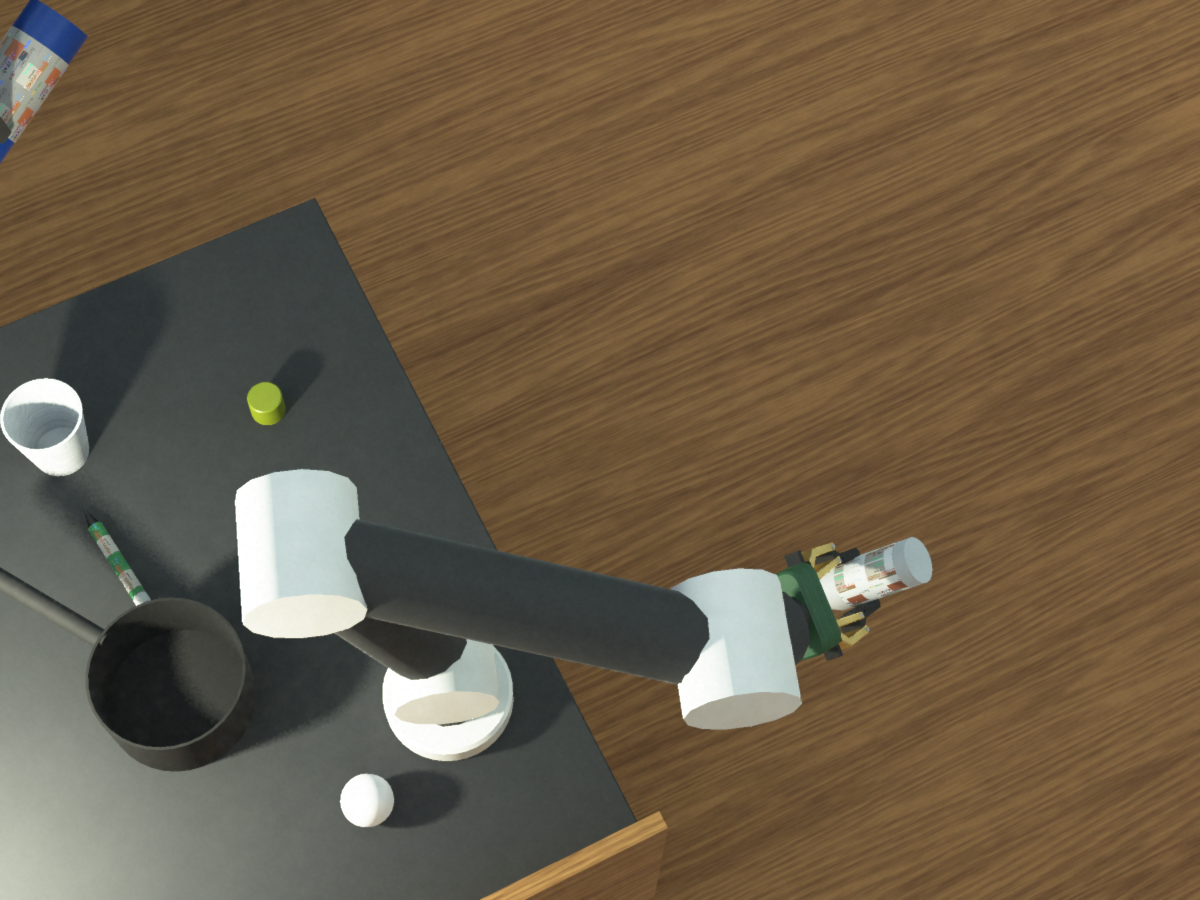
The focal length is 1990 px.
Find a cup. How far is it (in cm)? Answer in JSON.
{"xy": [47, 425], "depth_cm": 232.3}
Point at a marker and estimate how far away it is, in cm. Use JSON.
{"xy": [116, 560], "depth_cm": 225.4}
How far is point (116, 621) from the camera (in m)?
2.142
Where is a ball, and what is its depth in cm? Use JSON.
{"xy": [367, 800], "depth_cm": 210.5}
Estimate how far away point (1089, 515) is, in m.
3.082
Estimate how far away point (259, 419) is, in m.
2.332
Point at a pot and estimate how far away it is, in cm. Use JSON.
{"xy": [160, 677], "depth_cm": 221.1}
